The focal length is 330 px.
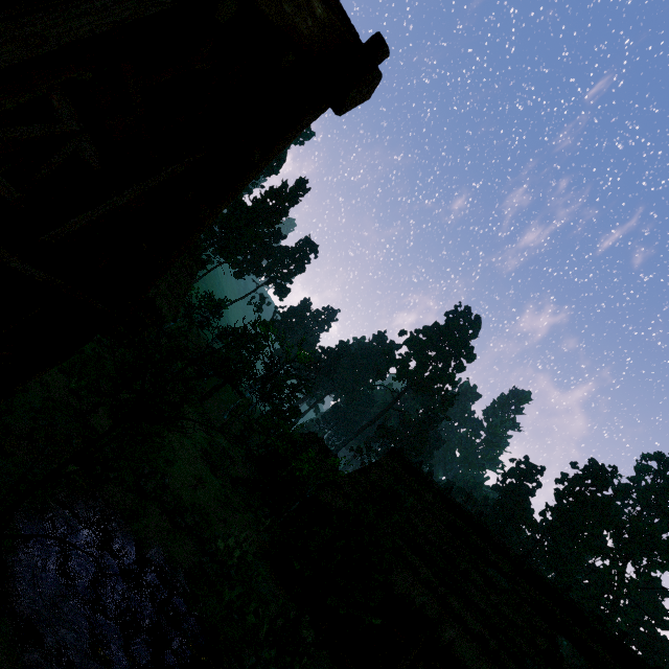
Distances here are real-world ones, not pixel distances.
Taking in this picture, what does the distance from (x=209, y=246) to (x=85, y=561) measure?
58.2 m

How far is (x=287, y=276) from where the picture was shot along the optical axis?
2744 inches

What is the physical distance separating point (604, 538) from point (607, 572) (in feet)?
55.4

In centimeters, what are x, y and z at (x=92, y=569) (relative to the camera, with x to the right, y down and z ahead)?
(-580, 563, 802)

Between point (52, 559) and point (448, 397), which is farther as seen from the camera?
point (448, 397)

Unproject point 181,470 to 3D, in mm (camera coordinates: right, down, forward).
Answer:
(-6477, 5770, 14148)

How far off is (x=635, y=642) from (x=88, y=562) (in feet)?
328

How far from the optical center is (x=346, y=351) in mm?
76562

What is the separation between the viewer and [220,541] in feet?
36.0

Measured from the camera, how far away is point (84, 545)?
8.16 metres

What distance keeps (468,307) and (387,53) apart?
80.0 meters

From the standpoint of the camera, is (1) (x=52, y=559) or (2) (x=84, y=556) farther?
(2) (x=84, y=556)

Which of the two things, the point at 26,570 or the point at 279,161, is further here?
the point at 279,161

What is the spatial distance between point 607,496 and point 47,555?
268ft

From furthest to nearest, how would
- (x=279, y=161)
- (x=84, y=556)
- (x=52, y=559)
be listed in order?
1. (x=279, y=161)
2. (x=84, y=556)
3. (x=52, y=559)

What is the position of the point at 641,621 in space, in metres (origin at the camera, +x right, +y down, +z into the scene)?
(57.27, 53.56, 62.44)

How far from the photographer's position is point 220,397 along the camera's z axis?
52.0 meters

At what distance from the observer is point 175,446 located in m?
15.1

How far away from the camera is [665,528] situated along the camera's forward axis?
5953cm

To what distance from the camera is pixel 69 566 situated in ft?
24.5

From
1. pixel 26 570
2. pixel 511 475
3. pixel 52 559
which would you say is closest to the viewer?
pixel 26 570

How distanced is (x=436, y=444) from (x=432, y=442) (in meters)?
2.32

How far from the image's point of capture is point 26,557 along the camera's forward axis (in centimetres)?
644
